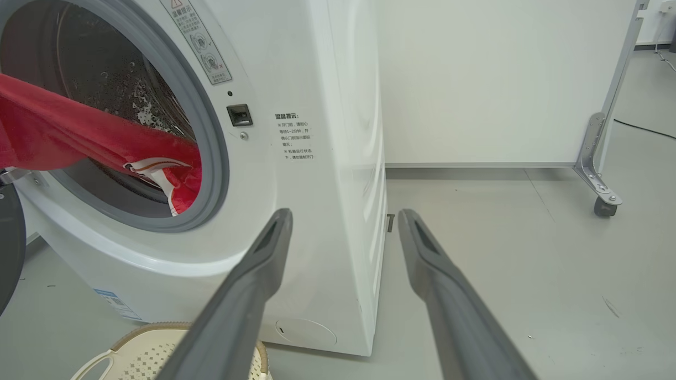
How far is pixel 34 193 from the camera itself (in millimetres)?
424

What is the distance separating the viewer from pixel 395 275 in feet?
2.206

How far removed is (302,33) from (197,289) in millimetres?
437

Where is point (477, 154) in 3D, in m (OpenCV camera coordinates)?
(0.464, -0.120, 0.931)

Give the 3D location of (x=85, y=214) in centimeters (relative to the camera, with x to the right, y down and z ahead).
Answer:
(-43.4, 4.1, 43.8)

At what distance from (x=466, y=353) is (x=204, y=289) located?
48.8 cm

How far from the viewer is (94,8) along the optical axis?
253mm

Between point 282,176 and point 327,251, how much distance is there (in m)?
0.116

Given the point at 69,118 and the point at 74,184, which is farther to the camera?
the point at 74,184

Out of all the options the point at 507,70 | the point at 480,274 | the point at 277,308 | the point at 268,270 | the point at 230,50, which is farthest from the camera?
the point at 507,70

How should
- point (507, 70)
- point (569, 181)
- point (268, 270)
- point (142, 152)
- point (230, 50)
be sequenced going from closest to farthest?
point (268, 270)
point (230, 50)
point (142, 152)
point (507, 70)
point (569, 181)

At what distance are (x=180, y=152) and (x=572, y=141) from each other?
1.059m

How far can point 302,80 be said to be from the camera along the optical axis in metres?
0.239

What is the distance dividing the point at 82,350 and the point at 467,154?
1218mm

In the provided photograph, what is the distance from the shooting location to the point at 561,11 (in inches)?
27.32

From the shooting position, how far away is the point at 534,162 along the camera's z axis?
0.897 metres

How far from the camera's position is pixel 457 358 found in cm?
5.8

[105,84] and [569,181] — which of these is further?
[569,181]

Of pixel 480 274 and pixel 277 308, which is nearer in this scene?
pixel 277 308

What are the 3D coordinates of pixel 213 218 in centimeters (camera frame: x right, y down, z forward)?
(-18.0, 4.1, 37.8)

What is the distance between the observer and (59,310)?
2.268ft

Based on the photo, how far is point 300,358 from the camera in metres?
0.518

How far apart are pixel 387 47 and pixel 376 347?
0.800 metres
